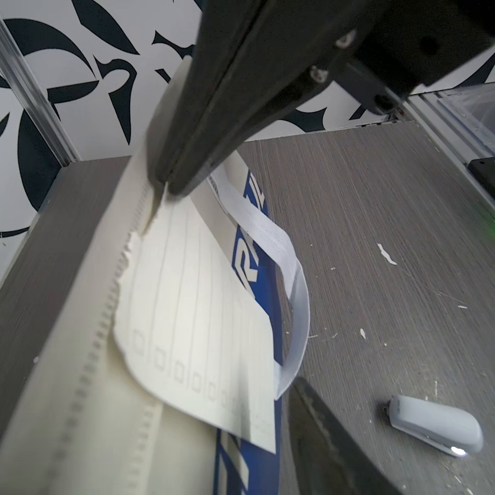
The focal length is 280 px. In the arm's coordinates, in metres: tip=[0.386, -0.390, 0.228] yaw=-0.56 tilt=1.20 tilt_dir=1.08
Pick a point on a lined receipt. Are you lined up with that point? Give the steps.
Lined receipt: pixel (194, 328)
Where the gripper would land if lowered vertically: (214, 394)
Error right in the picture ≈ -0.004 m
Error up in the picture ≈ 0.014 m
Picture right, in the arm's axes = (cos(yaw), sin(yaw)) = (cos(-0.56), sin(-0.56)) = (0.847, -0.531)
Picture up, in the arm's axes = (-sin(yaw), cos(yaw)) = (0.531, 0.847)
Move = error right · picture right + error up · picture up = -0.004 · (0.847, -0.531) + 0.014 · (0.531, 0.847) = (0.004, 0.014) m
Goal = tip + move = (0.386, -0.390) + (0.004, 0.014) = (0.390, -0.376) m
Length of the move = √(0.004² + 0.014²) = 0.015 m
Lined up (within 0.02 m)? 0.015 < 0.02, so yes
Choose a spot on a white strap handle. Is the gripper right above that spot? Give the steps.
White strap handle: pixel (268, 234)
Where the gripper would land if lowered vertically: (214, 394)
Error right in the picture ≈ 0.029 m
Error up in the picture ≈ 0.087 m
Picture right, in the arm's axes = (cos(yaw), sin(yaw)) = (cos(-0.56), sin(-0.56)) = (0.847, -0.531)
Picture up, in the arm's axes = (-sin(yaw), cos(yaw)) = (0.531, 0.847)
Move = error right · picture right + error up · picture up = 0.029 · (0.847, -0.531) + 0.087 · (0.531, 0.847) = (0.071, 0.058) m
Goal = tip + move = (0.386, -0.390) + (0.071, 0.058) = (0.457, -0.332) m
Length of the move = √(0.071² + 0.058²) = 0.092 m
Lined up (within 0.02 m)? 0.092 ≥ 0.02, so no
